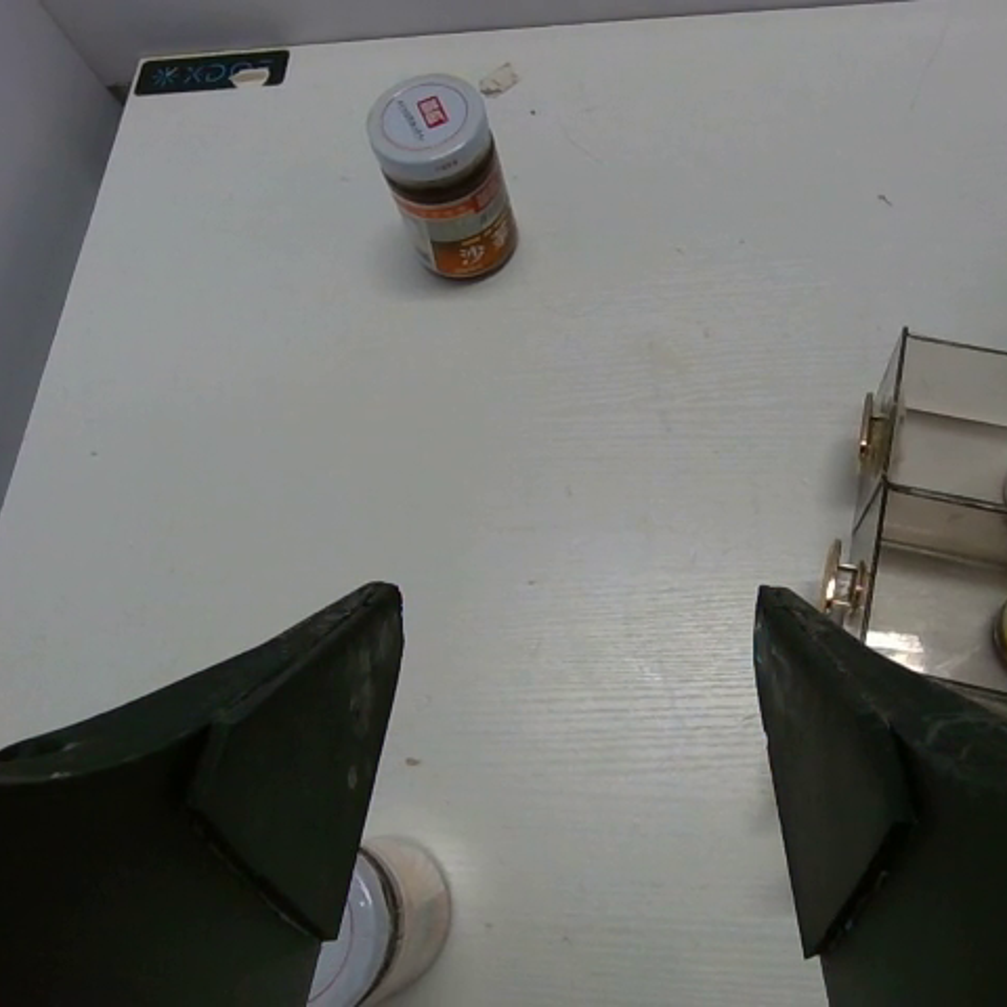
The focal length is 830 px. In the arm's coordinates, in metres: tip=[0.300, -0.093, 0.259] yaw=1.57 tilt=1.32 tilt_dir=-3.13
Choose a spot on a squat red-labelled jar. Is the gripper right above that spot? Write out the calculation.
Squat red-labelled jar: at (447, 177)
Going straight down, the gripper lands at: (618, 779)
Offset right in the image ≈ -0.082 m
Offset up in the image ≈ 0.280 m
Image right, in the arm's axes = (cos(yaw), sin(yaw)) = (cos(1.57), sin(1.57)) = (0.001, 1.000)
Image up, in the arm's axes = (-sin(yaw), cos(yaw)) = (-1.000, 0.001)
Move = offset right × image right + offset up × image up = -0.082 × (0.001, 1.000) + 0.280 × (-1.000, 0.001) = (-0.280, -0.082) m
New position = tip + move = (0.300, -0.093) + (-0.280, -0.082) = (0.020, -0.175) m
Length of the move = √((-0.280)² + (-0.082)²) = 0.292 m
Lined up (within 0.02 m)? 0.292 ≥ 0.02, so no
